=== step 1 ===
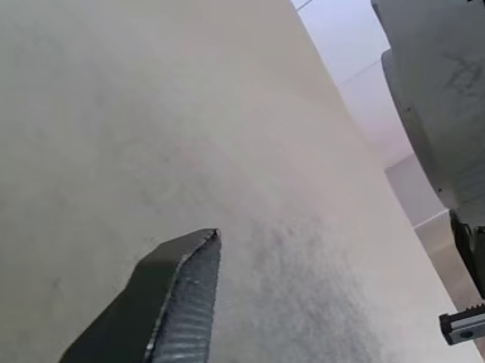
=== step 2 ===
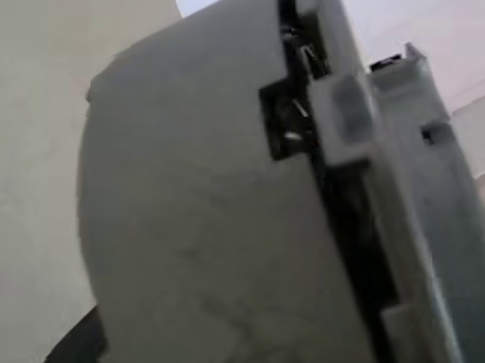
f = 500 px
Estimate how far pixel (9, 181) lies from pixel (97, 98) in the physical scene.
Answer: about 7.9 inches
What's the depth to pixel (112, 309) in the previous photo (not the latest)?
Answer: about 2.8 inches
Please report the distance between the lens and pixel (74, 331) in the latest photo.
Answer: about 3.0 inches
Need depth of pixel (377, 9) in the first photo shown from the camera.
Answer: about 4.7 inches
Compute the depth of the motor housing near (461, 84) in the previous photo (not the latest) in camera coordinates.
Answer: about 4.3 inches
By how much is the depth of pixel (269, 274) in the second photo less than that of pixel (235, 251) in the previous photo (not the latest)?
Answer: 7.4 inches
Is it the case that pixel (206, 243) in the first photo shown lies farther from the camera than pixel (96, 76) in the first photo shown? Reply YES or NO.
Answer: NO
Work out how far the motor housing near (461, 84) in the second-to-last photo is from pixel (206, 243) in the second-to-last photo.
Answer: about 2.6 inches
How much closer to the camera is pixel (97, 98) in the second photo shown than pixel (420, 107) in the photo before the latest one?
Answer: 1.7 inches
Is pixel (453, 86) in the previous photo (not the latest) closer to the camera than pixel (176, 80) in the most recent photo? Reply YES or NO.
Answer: NO
